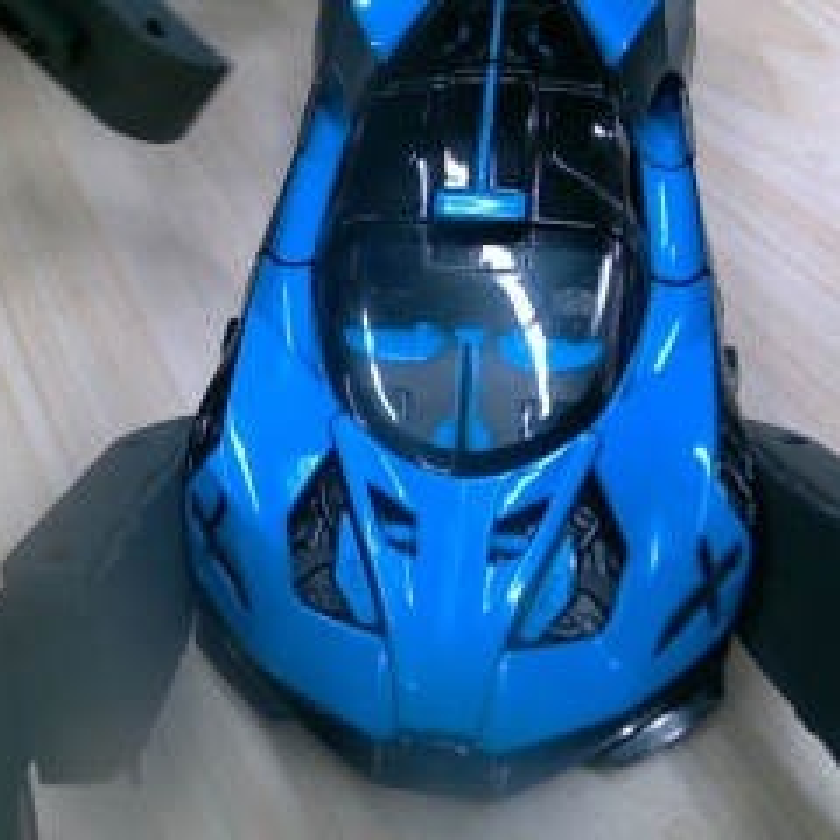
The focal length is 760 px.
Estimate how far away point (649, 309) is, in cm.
8.3
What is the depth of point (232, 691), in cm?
10.0
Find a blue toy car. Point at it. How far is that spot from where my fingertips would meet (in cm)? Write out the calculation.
Where the fingertips would meet: at (444, 463), depth ~ 11.2 cm
Blue toy car: at (470, 488), depth ~ 7.6 cm
Ahead = object depth - fingertip depth = 7.6 - 11.2 = -3.6 cm
Right of the fingertips ~ 0.0 cm
Down from the fingertips ~ 0.0 cm
Straight-line distance = sqrt(ahead**2 + right**2 + down**2) = sqrt((-3.6)**2 + 0.0**2 + 0.0**2) = 3.6 cm
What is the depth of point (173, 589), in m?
0.080
